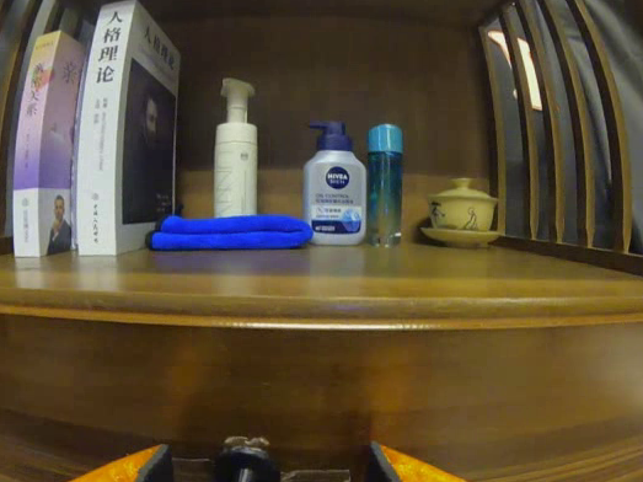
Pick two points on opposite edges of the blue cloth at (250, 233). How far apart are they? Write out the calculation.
Physical span ~ 13.9 cm
Opposite edges: (153, 233), (311, 233)
Span in pixels = 311 - 153 = 158 px
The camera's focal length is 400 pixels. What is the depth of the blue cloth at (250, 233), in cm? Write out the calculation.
Distance from the camera = focal length * physical span / span in pixels = 400 * 13.9 / 158 = 35.2 cm
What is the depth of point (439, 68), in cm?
43.7
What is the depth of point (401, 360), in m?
0.14
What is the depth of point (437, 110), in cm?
45.3
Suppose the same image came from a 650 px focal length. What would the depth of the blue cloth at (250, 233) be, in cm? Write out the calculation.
Distance from the camera = focal length * physical span / span in pixels = 650 * 13.9 / 158 = 57.2 cm
